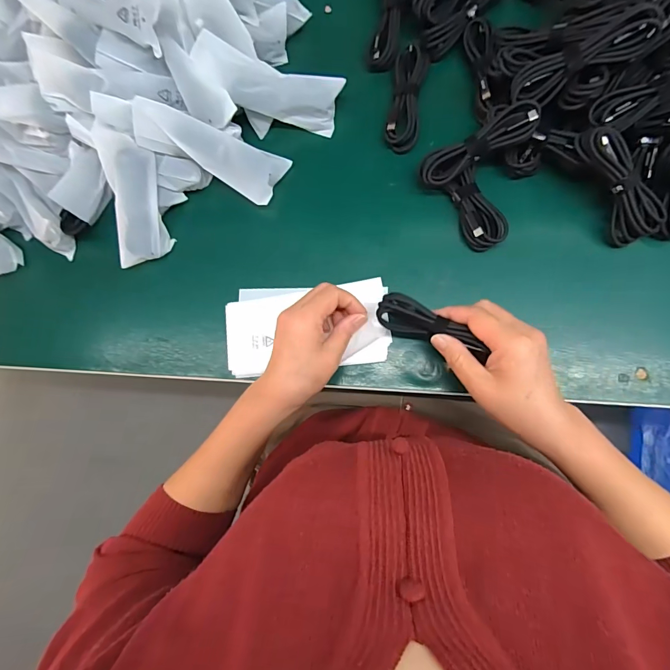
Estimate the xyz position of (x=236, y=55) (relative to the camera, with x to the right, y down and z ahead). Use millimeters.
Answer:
(-102, -289, 391)

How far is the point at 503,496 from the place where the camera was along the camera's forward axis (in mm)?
223

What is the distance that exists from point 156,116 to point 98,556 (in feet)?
1.34

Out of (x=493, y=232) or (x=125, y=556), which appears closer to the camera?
(x=125, y=556)

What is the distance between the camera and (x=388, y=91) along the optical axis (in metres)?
0.41

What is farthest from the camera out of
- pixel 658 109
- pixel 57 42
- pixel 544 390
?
pixel 57 42

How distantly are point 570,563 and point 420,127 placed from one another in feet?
1.31

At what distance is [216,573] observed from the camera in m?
0.21

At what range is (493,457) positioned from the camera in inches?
9.81

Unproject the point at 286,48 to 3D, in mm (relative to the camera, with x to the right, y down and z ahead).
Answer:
(-57, -334, 441)

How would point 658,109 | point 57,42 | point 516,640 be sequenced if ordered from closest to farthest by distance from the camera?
1. point 516,640
2. point 658,109
3. point 57,42

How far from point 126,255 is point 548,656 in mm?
462

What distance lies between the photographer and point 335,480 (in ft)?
0.78

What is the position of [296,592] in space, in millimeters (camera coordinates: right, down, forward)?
(-19, 128, 188)

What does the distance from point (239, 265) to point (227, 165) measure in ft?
0.34

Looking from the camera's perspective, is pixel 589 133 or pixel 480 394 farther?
pixel 589 133

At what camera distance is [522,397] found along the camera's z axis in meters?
0.29

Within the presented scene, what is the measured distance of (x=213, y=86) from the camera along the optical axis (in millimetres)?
381

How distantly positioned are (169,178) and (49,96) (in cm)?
13.1

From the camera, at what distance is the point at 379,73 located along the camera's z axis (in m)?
0.42

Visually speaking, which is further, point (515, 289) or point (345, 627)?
point (515, 289)

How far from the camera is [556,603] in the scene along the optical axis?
0.583 ft

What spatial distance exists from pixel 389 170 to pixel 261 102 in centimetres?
15.1
